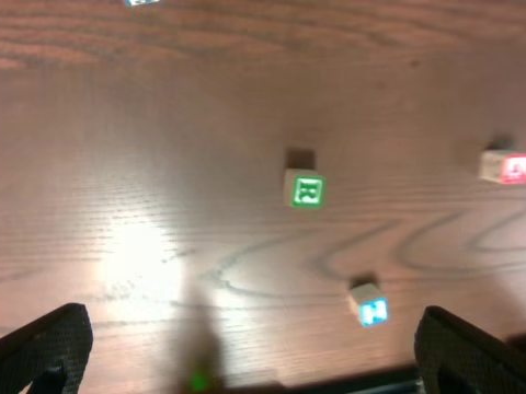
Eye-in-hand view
Operator: Would the gripper still be short of the blue-lettered block at (368, 300) after advancing 10 cm in the direction it points?
Robot: yes
Operator: hmm, the blue-lettered block at (368, 300)... left of my hand or right?
Robot: right
